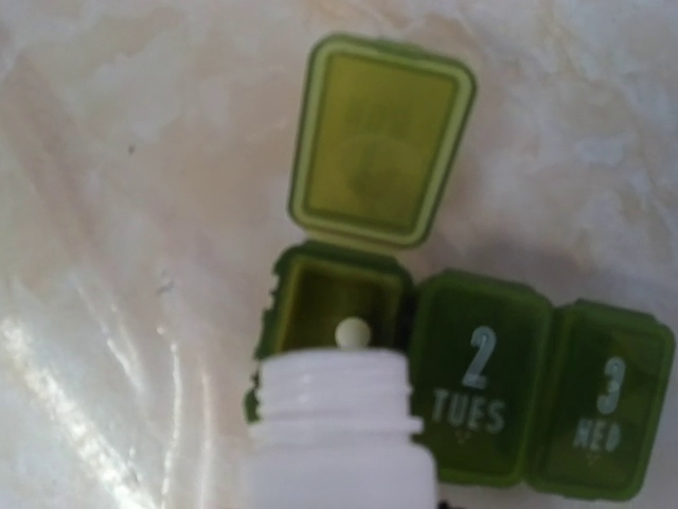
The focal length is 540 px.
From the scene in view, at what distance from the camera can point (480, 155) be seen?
13.1 cm

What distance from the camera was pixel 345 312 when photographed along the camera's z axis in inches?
4.26

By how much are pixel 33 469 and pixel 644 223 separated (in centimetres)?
17.5

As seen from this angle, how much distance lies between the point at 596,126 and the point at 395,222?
6.8 centimetres

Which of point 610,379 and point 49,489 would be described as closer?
point 610,379

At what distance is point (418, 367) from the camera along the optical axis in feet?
0.326

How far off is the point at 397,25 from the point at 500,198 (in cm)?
5.2

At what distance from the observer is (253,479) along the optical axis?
0.082m

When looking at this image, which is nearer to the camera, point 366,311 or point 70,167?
point 366,311

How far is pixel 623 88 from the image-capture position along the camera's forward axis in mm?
132

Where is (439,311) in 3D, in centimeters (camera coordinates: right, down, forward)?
(2.0, 1.1, 10.2)

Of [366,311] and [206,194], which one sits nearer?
[366,311]

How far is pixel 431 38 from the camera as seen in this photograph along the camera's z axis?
0.133m

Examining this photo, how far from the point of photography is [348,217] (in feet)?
0.351

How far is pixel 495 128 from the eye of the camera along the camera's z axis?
0.132 metres

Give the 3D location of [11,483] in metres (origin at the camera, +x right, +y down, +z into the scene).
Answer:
(-0.089, 0.063, 0.129)

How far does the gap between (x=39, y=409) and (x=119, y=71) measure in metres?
0.092

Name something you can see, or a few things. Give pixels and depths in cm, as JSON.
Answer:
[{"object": "small white bottle", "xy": [339, 434], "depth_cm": 7.9}, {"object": "pill box", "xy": [488, 382], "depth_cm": 9.9}]
